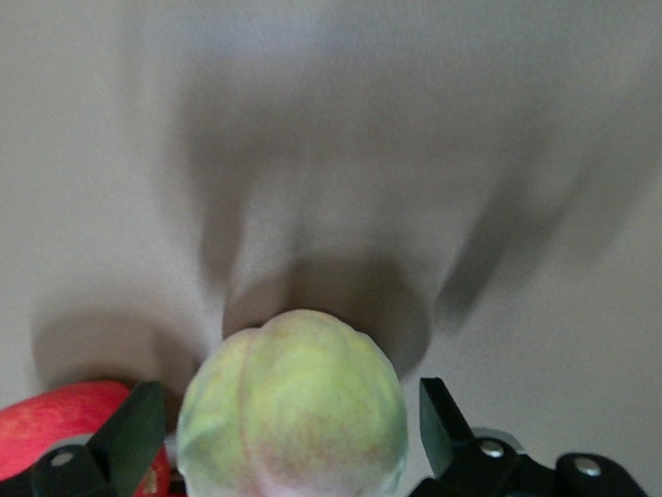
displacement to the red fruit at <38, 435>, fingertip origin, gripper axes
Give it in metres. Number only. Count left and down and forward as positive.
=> (0.087, 0.010, -0.016)
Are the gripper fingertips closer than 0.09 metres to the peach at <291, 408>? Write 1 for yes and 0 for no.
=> 1
